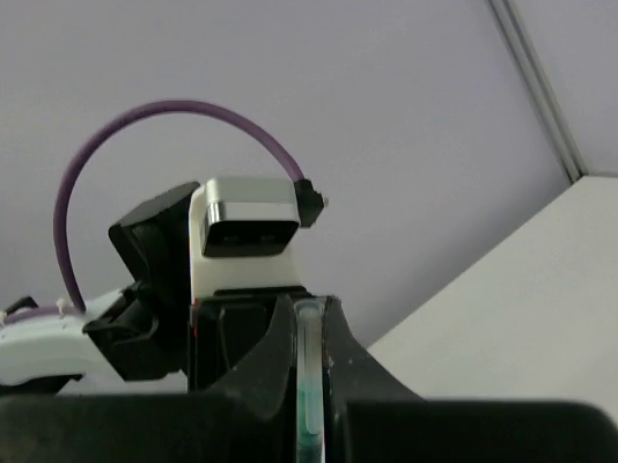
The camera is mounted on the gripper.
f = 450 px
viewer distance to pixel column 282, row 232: 21.4 centimeters
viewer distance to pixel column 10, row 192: 66.7 centimeters
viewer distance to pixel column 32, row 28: 64.1 centimeters
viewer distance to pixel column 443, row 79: 79.8 centimeters
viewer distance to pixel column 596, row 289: 58.5 centimeters
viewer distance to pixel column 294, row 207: 20.7 centimeters
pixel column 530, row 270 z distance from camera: 70.0 centimeters
